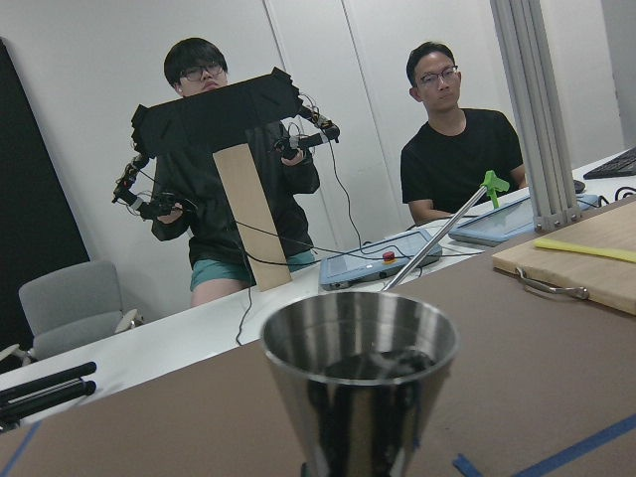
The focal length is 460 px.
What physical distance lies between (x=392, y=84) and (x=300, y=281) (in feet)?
5.864

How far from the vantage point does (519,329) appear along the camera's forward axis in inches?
18.58

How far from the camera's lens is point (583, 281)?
0.489 metres

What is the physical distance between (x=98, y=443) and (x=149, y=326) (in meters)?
0.799

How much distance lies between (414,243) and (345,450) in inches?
38.69

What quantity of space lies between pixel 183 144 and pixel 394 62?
1833 mm

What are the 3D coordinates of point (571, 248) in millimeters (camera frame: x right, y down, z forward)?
(315, 10, 574)

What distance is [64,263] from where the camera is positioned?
7.089ft

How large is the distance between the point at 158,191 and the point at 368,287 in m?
0.926

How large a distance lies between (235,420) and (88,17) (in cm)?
234.9

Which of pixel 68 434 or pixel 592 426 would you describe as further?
pixel 68 434

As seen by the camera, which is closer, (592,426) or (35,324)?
(592,426)

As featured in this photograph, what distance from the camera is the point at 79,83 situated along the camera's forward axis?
7.267ft

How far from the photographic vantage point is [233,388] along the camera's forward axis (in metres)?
0.536

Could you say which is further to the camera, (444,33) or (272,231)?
(444,33)

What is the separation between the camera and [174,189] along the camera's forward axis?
1.606 meters

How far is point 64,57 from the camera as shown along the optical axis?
7.158ft

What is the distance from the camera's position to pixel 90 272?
210.2 cm

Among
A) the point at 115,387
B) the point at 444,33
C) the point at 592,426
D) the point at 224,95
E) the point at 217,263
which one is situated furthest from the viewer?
the point at 444,33

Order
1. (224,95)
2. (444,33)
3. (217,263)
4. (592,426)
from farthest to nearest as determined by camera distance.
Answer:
(444,33)
(217,263)
(224,95)
(592,426)

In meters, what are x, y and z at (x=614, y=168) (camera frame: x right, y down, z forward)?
(0.861, -0.211, 1.339)

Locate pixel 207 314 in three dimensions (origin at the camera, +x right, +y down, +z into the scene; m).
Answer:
(-0.292, 0.193, 1.212)

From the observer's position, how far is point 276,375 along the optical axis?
0.210 m
